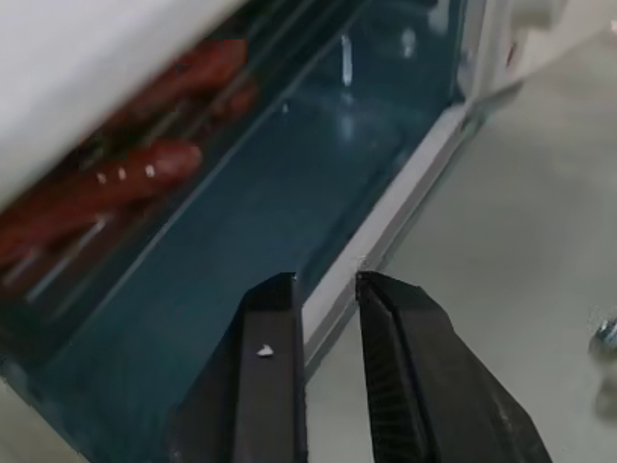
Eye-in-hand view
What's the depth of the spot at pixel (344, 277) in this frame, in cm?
About 23.5 cm
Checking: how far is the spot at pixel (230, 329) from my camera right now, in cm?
About 7.8 cm
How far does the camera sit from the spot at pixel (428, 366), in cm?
About 7.2 cm
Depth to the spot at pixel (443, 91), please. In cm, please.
About 30.0 cm
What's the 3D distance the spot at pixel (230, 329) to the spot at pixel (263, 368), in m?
About 0.010 m
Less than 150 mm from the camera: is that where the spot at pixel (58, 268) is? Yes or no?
No
